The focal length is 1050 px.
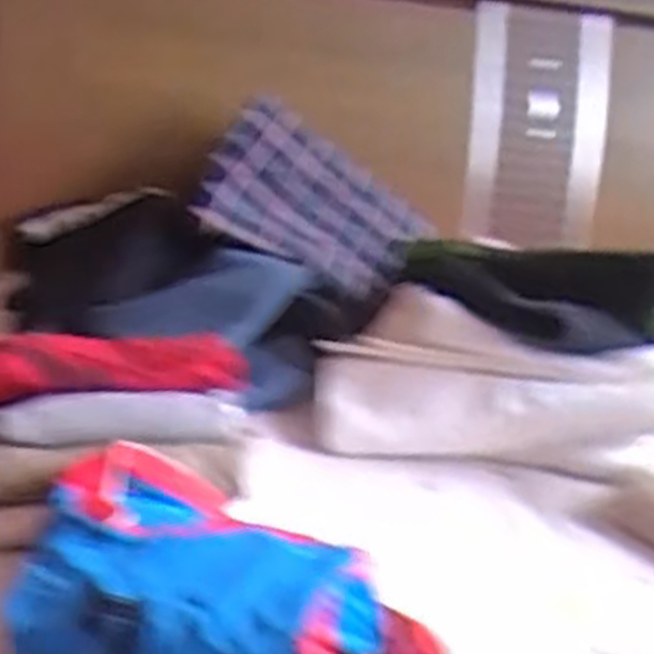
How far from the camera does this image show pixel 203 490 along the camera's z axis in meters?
0.875

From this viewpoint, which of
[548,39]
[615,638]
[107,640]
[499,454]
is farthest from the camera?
[548,39]

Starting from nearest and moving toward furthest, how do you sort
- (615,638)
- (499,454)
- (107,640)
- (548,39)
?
(107,640), (615,638), (499,454), (548,39)

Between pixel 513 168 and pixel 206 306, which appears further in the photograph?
pixel 513 168

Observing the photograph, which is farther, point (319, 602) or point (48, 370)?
point (48, 370)

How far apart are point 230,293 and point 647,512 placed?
518 mm

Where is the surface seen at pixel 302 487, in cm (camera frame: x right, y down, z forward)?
(-2.4, 16.0, 104.1)

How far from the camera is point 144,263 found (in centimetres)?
127.5

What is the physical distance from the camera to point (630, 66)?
1506 mm

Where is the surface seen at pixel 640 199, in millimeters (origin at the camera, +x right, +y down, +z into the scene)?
(459, -187, 1564)

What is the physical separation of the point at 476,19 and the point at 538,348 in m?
0.570

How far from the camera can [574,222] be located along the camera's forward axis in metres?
1.546

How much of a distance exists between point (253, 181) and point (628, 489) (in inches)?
22.21

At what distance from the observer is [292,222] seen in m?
1.308

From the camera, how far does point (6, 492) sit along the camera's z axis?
0.867 metres

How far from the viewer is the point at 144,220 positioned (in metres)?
1.275

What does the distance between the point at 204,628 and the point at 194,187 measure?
0.666 meters

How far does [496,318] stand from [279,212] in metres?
0.307

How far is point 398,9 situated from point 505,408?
654 mm

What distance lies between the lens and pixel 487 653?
850 mm

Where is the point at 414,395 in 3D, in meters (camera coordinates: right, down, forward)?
(0.095, 0.075, 1.139)

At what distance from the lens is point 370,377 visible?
1.153 m

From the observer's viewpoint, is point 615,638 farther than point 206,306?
No
